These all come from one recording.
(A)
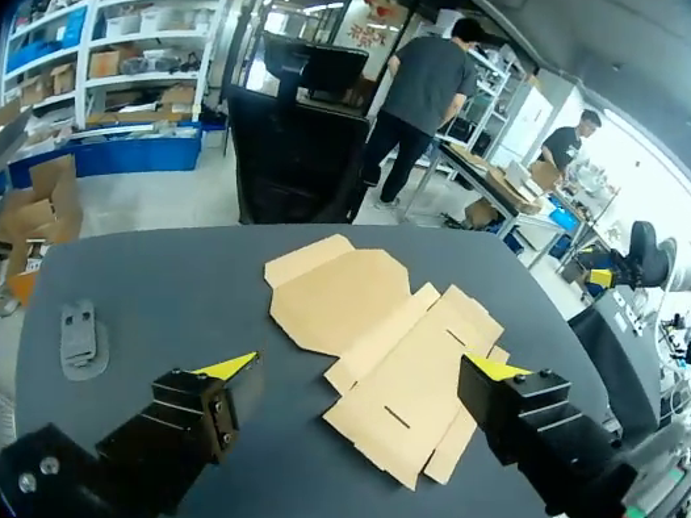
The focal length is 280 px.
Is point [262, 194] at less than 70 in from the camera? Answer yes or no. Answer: Yes
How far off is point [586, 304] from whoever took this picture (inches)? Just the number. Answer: 101.3
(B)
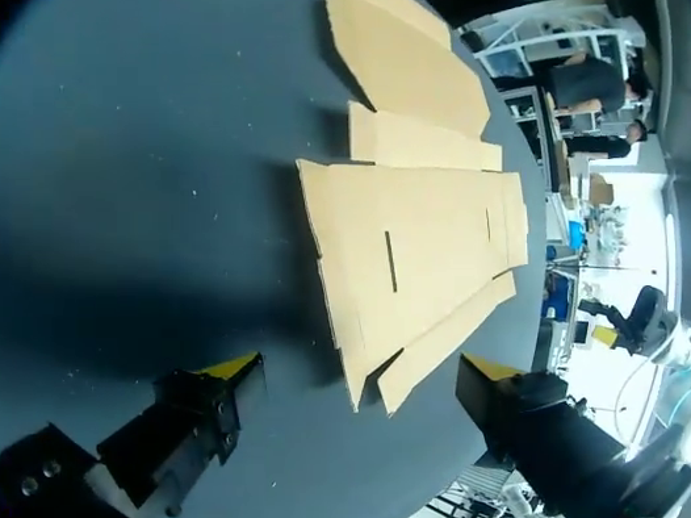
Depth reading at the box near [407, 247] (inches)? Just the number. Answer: 8.2
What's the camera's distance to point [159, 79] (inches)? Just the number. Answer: 3.6
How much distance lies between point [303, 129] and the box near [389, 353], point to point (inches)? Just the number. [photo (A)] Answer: 24.1
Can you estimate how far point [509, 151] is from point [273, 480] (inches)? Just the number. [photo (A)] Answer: 170.7
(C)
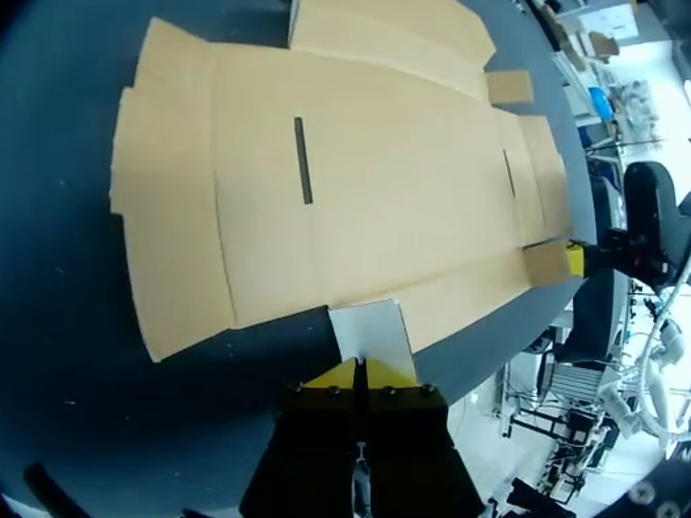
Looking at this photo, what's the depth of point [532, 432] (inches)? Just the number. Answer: 78.8
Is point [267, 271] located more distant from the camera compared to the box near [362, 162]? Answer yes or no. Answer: No
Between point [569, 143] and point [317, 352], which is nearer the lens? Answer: point [317, 352]
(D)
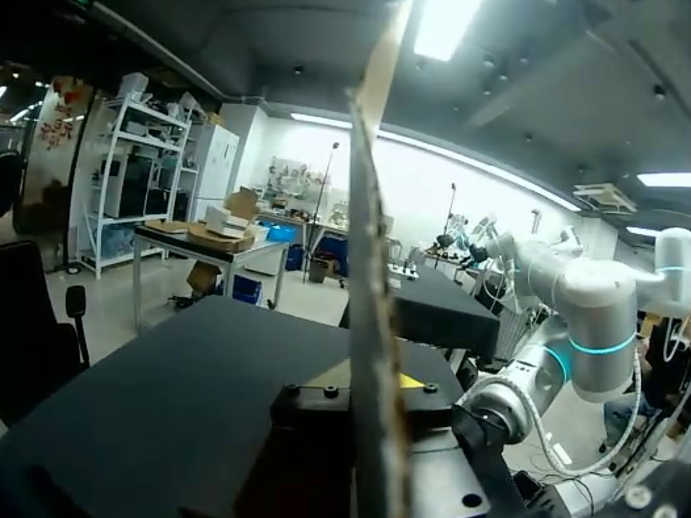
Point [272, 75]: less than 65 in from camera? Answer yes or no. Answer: No
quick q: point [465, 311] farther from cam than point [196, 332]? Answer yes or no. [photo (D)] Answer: Yes
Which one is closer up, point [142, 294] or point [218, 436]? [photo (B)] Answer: point [218, 436]
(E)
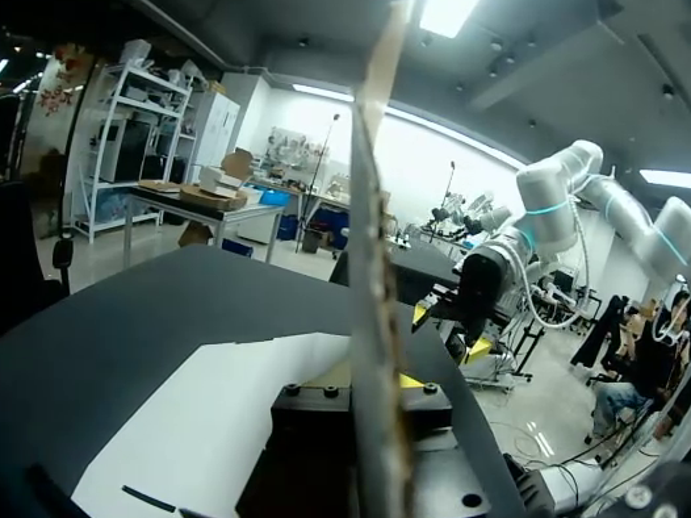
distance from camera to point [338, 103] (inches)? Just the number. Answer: 171.8
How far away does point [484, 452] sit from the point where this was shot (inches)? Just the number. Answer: 10.3
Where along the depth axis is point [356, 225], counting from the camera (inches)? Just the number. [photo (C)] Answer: 5.3
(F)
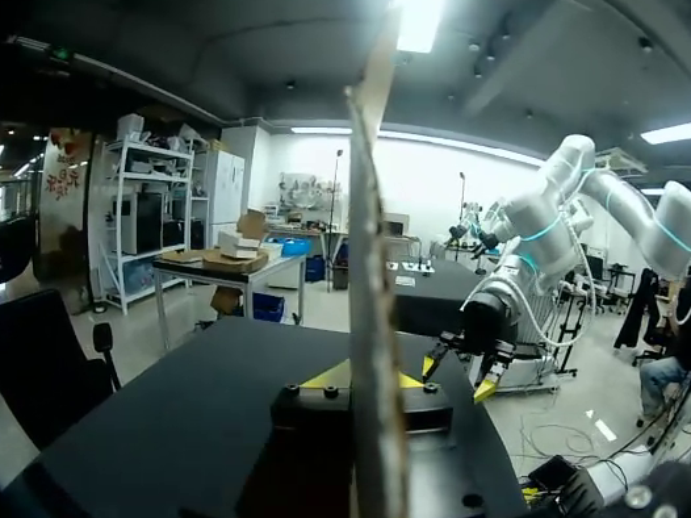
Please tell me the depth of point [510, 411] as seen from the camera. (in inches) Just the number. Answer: 51.6
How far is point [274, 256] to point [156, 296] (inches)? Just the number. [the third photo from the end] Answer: 77.5
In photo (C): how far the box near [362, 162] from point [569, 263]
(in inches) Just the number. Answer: 7.6
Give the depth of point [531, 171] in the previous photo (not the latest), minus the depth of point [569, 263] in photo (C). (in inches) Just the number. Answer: 9.2
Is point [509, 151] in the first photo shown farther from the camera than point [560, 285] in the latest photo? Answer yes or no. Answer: Yes
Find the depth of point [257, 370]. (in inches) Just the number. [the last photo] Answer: 21.2
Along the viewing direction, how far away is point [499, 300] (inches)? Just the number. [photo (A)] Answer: 22.5
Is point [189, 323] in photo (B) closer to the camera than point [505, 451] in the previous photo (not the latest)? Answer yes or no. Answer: Yes
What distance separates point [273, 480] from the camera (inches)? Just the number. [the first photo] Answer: 8.3
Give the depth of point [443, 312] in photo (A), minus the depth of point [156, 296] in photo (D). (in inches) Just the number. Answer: -62.1
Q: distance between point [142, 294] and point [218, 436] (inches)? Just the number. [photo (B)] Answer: 2.8
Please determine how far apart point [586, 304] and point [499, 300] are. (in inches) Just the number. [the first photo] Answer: 136.8
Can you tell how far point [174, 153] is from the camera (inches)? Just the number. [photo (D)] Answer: 108.2
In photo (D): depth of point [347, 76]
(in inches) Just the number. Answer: 149.2
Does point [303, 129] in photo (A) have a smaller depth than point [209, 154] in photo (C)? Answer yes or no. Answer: No
